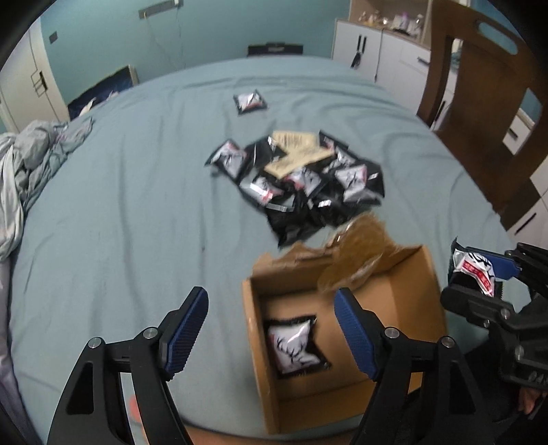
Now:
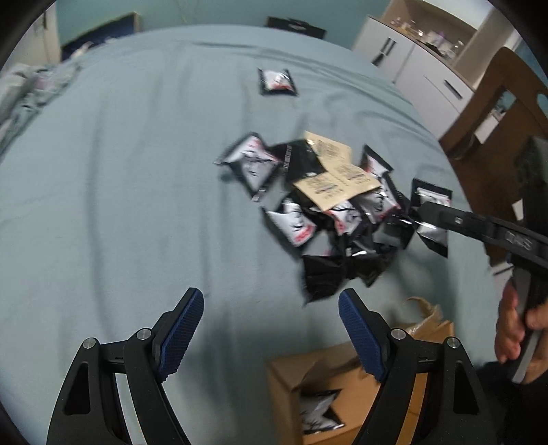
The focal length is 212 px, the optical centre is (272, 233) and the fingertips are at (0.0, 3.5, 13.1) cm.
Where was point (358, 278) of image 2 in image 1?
[327, 225]
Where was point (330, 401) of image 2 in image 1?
[308, 328]
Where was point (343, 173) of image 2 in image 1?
[301, 153]
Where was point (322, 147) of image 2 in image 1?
[288, 140]
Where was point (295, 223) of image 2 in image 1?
[261, 190]
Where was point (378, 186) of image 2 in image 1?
[330, 154]
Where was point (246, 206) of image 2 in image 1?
[230, 189]
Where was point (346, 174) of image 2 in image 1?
[303, 153]
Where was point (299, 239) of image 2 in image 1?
[266, 199]
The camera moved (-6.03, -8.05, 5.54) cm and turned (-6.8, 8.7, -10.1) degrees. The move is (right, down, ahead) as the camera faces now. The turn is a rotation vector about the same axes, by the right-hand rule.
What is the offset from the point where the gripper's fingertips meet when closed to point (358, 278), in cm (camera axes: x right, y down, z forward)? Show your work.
Match in image 1: (327, 225)
Lens distortion: small
Corrected for the turn = (327, 225) rotated by (6.8, -8.7, 10.1) degrees = (297, 207)
Parallax in y = 207 - 278 = -71 px
Pixels from centre = 207 - 233 = -26 px
Depth = (focal length * move down - pixels from centre * move ahead) / parallax = (212 * (-8.05) - (-26) * 5.54) / (-71) = (-1706.6 - (-144.04)) / (-71) = -1562.56 / (-71) = 22.0 cm
Right of the camera: about 9.7 cm
Down from the camera: about 5.0 cm
From the fingertips = (right, down, depth) - fingertips = (9.7, 5.0, 22.0) - (0.0, 3.5, 13.1) = (9.7, 1.5, 8.9) cm
Between the fingers? no
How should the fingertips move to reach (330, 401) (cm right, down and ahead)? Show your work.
Match in image 1: (308, 328)
Lens distortion: too large to triangulate
Depth by eye: about 13.9 cm
Right of the camera: about 5.2 cm
Down from the camera: about 14.9 cm
From the fingertips = (right, down, depth) - fingertips = (5.2, 14.9, 13.9) - (0.0, 3.5, 13.1) = (5.2, 11.4, 0.8) cm
Between the fingers? no
